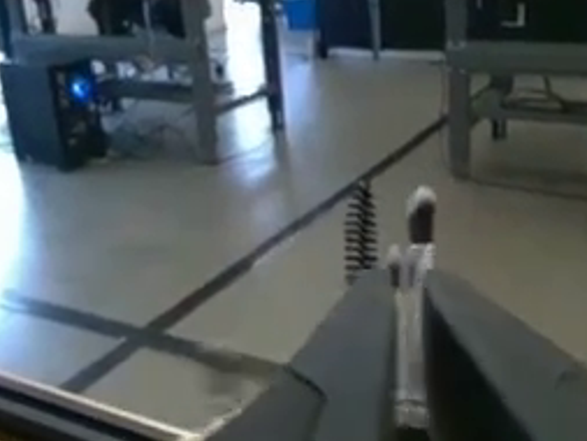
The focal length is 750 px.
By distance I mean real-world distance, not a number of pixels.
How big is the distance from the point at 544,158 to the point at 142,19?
1.925 m

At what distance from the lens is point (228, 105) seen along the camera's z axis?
356.6 centimetres

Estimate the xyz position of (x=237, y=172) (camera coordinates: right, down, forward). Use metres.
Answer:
(-0.235, -0.212, 3.326)

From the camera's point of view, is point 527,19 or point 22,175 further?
point 22,175

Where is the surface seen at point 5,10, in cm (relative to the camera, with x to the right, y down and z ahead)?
(-143.3, -105.7, 383.3)

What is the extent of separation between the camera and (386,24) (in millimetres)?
5029

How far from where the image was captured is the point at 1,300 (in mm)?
2403

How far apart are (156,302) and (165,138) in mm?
1612

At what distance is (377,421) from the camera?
0.065 meters

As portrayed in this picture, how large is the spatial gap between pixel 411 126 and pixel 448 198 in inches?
38.47

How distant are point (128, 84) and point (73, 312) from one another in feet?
5.271

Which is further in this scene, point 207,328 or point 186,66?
point 186,66

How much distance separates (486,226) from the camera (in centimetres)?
258.4

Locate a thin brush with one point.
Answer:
[416, 244]

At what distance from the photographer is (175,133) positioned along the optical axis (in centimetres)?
374.8

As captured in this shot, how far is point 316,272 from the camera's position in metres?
2.387

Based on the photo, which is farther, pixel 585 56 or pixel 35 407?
pixel 585 56

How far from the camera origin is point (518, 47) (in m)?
2.703
